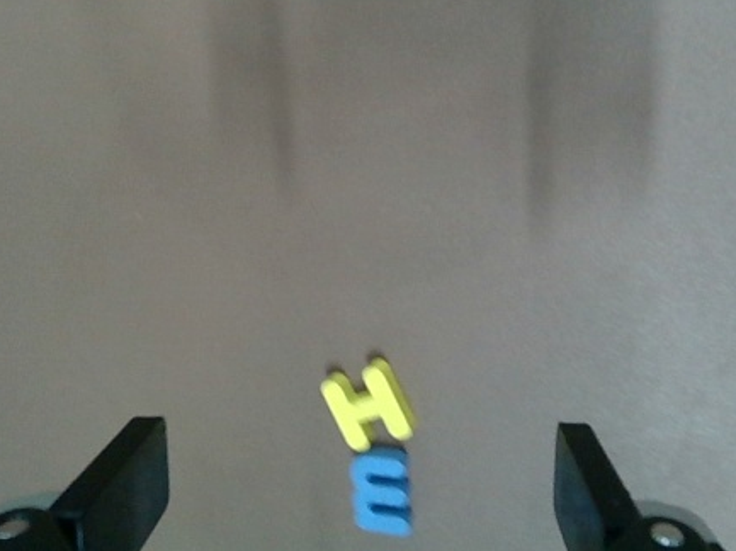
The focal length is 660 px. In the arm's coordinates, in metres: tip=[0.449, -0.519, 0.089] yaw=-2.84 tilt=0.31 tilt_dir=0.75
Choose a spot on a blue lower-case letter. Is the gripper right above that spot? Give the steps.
Blue lower-case letter: pixel (378, 471)
Where the gripper would land: (449, 311)
Error right in the image ≈ -0.029 m
Error up in the image ≈ -0.072 m
Image right, in the arm's axes = (cos(yaw), sin(yaw)) = (cos(-2.84), sin(-2.84)) = (-0.955, -0.297)
Image up, in the arm's axes = (-sin(yaw), cos(yaw)) = (0.297, -0.955)
Move = error right × image right + error up × image up = -0.029 × (-0.955, -0.297) + (-0.072) × (0.297, -0.955) = (0.006, 0.077) m
Target = tip + move = (0.449, -0.519) + (0.006, 0.077) = (0.455, -0.442) m
Length of the move = √(0.006² + 0.077²) = 0.077 m
Lined up (within 0.02 m)? 0.077 ≥ 0.02, so no
